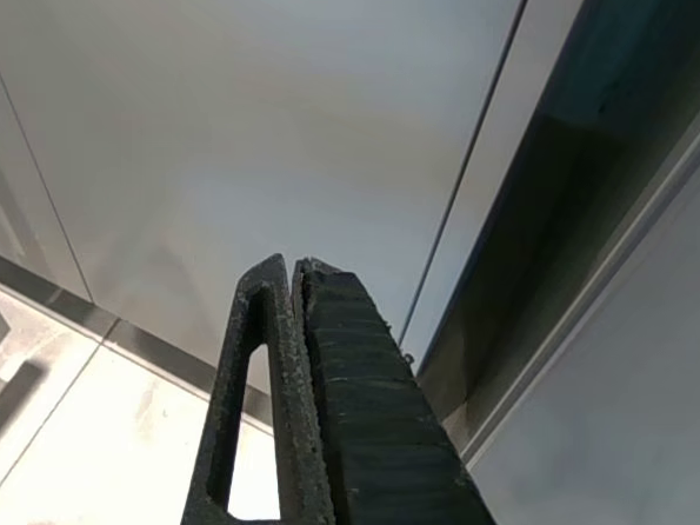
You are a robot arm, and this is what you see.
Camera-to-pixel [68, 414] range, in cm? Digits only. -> 82.0
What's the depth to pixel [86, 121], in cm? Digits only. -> 50.2
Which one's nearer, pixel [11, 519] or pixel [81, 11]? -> pixel [81, 11]
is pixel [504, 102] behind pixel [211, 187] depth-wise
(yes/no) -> no
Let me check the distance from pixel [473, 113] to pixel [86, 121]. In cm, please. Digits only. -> 27.5
